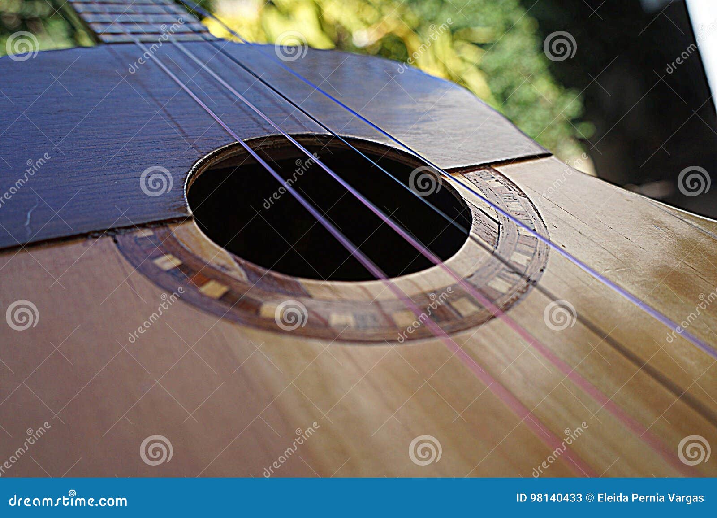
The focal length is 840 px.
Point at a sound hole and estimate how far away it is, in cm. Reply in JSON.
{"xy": [299, 234], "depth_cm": 25.2}
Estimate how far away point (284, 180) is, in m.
0.24
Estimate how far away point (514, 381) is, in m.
0.16
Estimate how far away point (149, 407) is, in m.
0.15
